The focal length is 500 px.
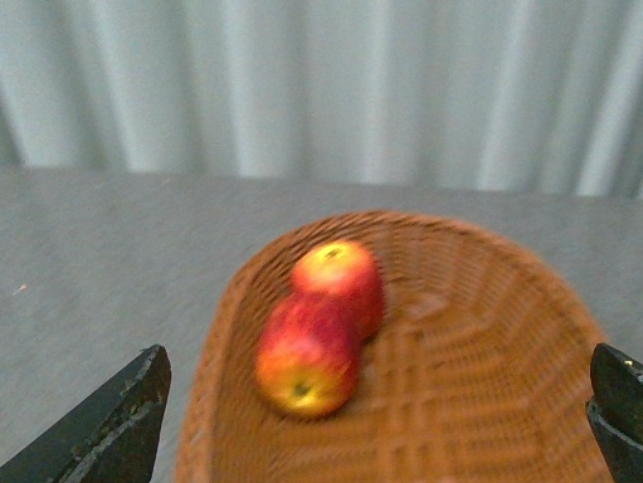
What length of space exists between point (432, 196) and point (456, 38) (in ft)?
0.580

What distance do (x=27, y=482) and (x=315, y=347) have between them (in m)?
0.217

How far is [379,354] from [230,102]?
0.394m

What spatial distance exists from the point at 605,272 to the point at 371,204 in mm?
238

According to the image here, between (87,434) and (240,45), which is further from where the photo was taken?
(240,45)

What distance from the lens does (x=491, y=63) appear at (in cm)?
55.4

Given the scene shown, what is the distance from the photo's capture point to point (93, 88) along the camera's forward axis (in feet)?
2.145

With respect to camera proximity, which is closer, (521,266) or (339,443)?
(339,443)

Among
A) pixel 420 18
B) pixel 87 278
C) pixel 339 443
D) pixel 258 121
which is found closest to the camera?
pixel 339 443

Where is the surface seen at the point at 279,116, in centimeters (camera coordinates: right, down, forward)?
(-5.1, -15.3, 61.7)

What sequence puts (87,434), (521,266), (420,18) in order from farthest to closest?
(420,18)
(521,266)
(87,434)

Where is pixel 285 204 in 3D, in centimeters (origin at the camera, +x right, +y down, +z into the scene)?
(-4.0, -4.1, 55.3)

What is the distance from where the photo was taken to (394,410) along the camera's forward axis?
1.007ft

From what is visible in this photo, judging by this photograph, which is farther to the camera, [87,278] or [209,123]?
[209,123]

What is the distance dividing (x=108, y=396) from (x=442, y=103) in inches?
22.78

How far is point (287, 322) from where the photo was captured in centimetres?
28.4

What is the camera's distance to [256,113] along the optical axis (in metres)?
0.610

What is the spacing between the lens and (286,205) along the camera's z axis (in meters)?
0.550

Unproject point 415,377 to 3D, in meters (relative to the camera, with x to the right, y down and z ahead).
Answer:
(0.062, 0.090, 0.329)

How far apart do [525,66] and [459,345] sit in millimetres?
346

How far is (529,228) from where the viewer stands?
510mm

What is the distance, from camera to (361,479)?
26.9 cm

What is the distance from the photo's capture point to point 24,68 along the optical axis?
2.005ft
